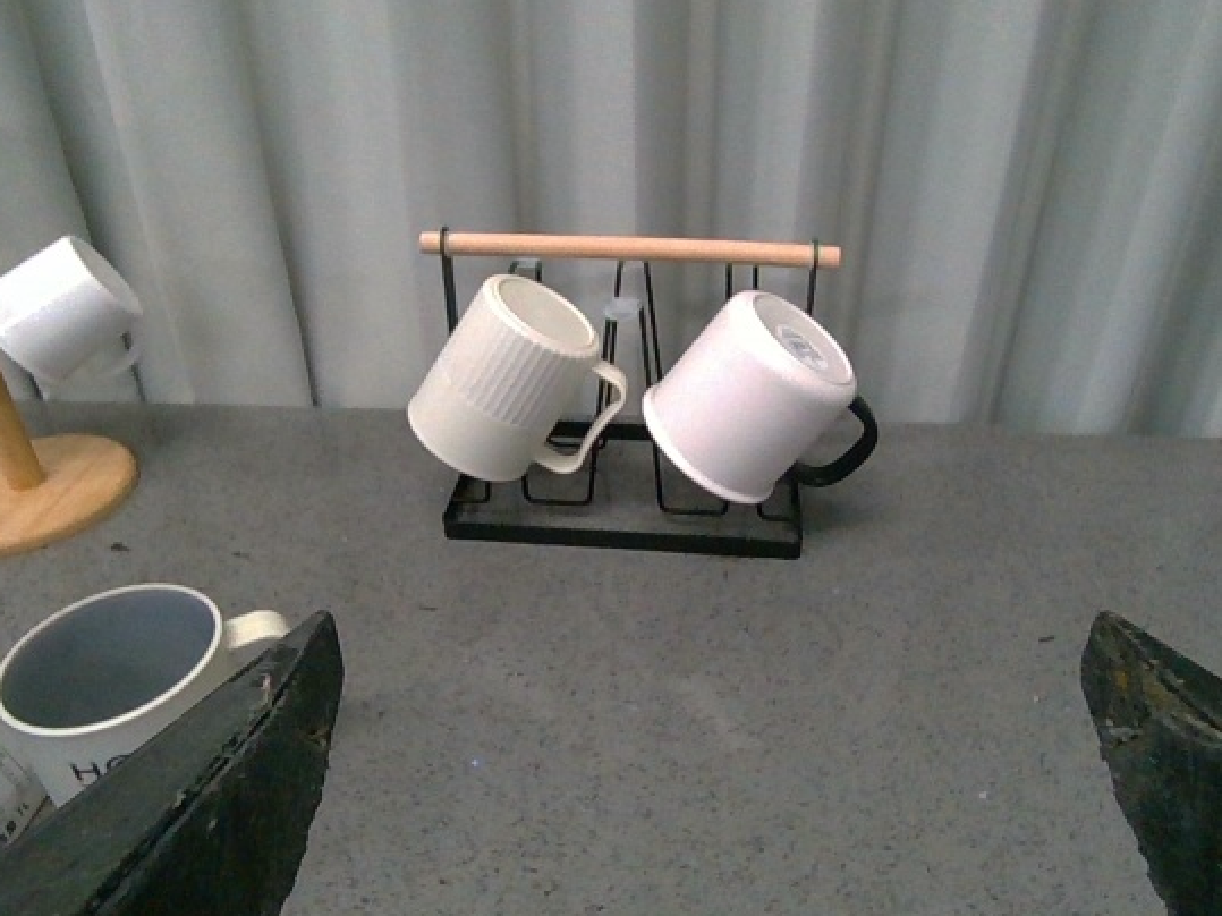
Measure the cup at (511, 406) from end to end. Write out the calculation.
Physical size ≈ 11.5 cm
Endpoints: (468, 472), (577, 308)
Apparent size = √((577 − 468)² + (472 − 308)²) = 197 px
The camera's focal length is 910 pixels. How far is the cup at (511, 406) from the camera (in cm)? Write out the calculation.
Distance from the camera = focal length × physical size ÷ apparent size = 910 × 11.5 ÷ 197 = 53.1 cm
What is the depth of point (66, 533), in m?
0.58
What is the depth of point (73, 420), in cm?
71.1
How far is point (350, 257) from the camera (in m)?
0.67
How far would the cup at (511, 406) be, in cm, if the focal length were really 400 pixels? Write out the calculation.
Distance from the camera = focal length × physical size ÷ apparent size = 400 × 11.5 ÷ 197 = 23.4 cm
